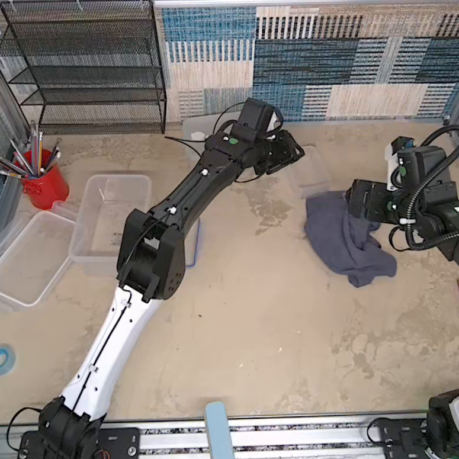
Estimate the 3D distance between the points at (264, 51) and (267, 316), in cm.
61.4
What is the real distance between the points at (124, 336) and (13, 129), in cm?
78.0
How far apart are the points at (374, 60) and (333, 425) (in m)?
0.818
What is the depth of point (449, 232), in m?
0.571
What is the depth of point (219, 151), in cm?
77.9
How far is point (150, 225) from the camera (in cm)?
68.5
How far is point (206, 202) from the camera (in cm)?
72.8
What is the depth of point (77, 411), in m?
0.654
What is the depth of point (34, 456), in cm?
74.4
